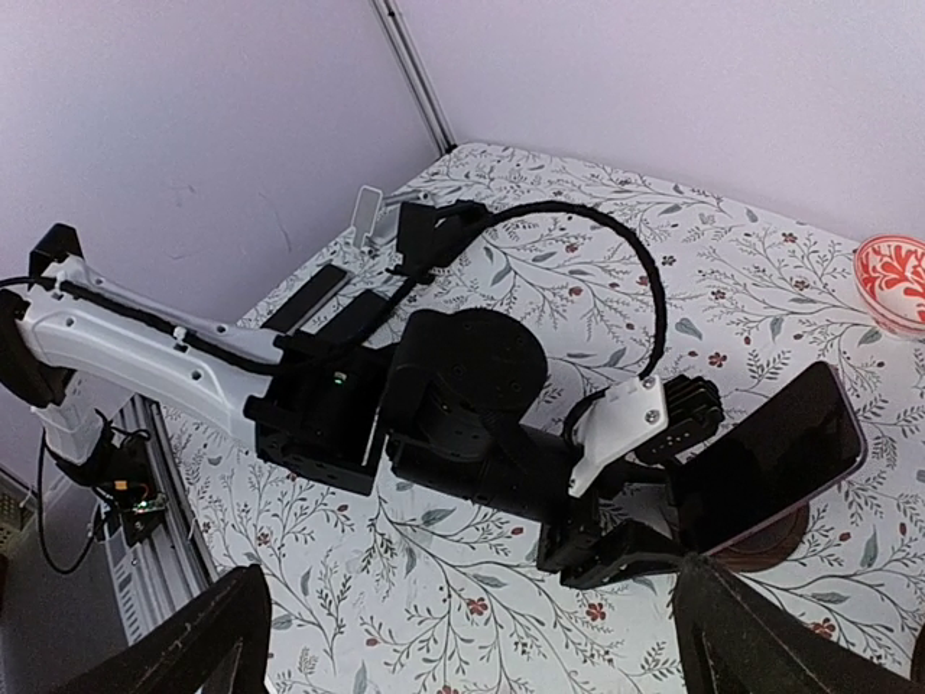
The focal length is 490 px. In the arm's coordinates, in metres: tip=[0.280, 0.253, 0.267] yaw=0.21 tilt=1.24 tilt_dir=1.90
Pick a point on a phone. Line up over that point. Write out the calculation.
Phone: at (801, 441)
Where the gripper would land: (600, 678)
Gap right in the picture ≈ 0.142 m
Gap up in the picture ≈ 0.088 m
Picture right, in the arm's axes = (cos(yaw), sin(yaw)) = (cos(0.21), sin(0.21)) = (0.978, 0.208)
Picture up, in the arm's axes = (-sin(yaw), cos(yaw)) = (-0.208, 0.978)
Move = gap right * picture right + gap up * picture up = 0.142 * (0.978, 0.208) + 0.088 * (-0.208, 0.978) = (0.121, 0.116) m
Target = tip + move = (0.280, 0.253) + (0.121, 0.116) = (0.401, 0.369) m
Length of the move = sqrt(0.121^2 + 0.116^2) = 0.168 m
Lined up already (within 0.02 m)? 0.168 >= 0.02, so no
